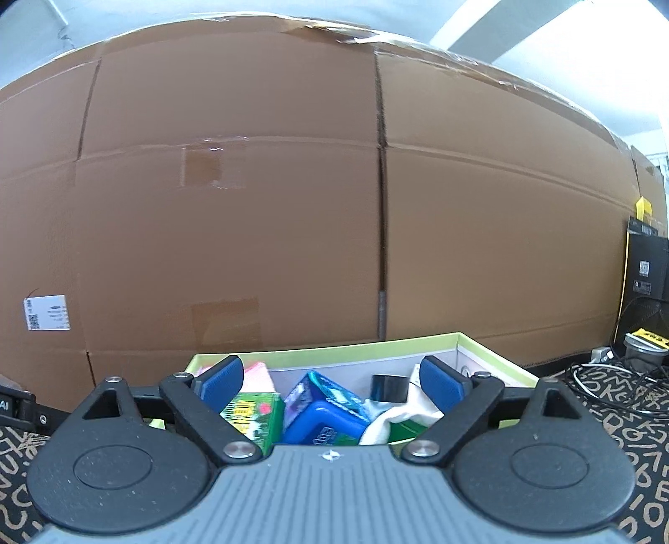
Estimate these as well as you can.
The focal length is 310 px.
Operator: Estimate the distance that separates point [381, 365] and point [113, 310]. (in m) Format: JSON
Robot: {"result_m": 0.322}
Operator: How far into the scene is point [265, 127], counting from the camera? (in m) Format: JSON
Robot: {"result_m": 0.320}
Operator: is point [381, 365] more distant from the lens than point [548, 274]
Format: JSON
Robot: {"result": false}
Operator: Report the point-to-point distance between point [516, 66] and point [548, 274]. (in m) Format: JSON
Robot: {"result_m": 1.617}
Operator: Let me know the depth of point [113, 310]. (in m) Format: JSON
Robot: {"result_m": 0.286}
